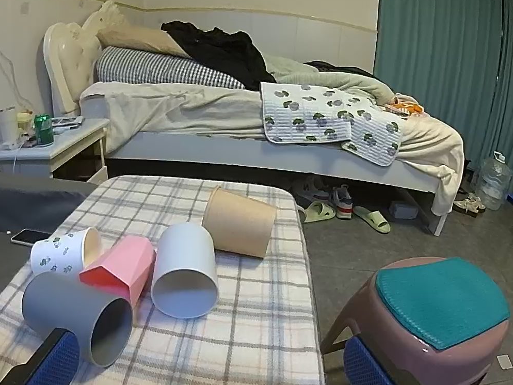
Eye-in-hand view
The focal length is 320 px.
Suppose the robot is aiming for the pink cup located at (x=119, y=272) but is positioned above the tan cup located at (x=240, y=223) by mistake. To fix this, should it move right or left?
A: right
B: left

B

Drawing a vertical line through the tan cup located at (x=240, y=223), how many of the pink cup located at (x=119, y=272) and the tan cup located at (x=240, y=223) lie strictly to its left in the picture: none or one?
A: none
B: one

B

